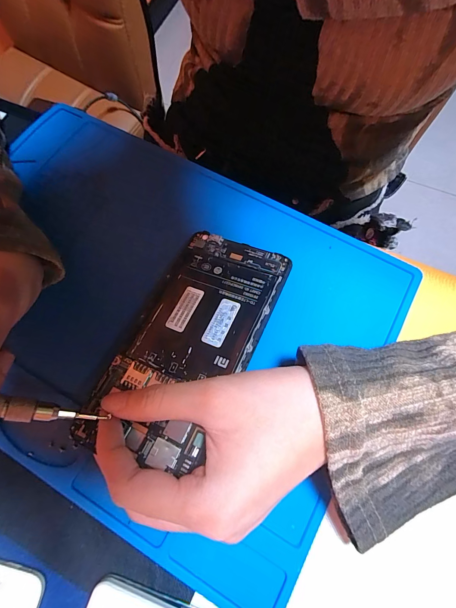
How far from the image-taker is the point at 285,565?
164 millimetres

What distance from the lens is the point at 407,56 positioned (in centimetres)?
18.8

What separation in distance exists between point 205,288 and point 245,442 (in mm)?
98

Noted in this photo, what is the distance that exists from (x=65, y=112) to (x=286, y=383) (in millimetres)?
286

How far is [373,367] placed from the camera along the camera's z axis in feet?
0.489

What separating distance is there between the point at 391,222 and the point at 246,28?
27.0cm

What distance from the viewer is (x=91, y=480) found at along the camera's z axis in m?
0.176

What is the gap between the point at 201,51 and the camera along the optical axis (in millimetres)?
326

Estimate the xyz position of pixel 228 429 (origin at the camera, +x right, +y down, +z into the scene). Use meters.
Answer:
(0.000, 0.055, 0.137)

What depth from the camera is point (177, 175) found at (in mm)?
244

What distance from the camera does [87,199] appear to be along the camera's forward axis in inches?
9.20

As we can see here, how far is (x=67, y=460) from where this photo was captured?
0.180 m

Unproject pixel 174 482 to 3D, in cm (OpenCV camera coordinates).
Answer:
(-2.2, 7.4, 12.9)

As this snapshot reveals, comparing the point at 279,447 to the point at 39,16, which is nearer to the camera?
the point at 279,447

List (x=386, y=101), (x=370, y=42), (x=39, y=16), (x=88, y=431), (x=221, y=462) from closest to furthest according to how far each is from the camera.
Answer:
(x=221, y=462) < (x=88, y=431) < (x=370, y=42) < (x=386, y=101) < (x=39, y=16)

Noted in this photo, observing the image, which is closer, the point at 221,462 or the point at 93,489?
the point at 221,462

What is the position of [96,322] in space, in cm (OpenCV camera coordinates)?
(-8.7, 1.2, 20.6)

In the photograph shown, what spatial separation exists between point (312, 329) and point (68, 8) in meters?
0.739

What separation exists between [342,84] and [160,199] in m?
0.155

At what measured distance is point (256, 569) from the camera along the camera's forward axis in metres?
0.166

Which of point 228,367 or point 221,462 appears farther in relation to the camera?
point 228,367

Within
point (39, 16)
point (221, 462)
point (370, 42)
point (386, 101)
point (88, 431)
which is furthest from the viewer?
point (39, 16)

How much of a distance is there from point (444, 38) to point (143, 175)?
205 millimetres
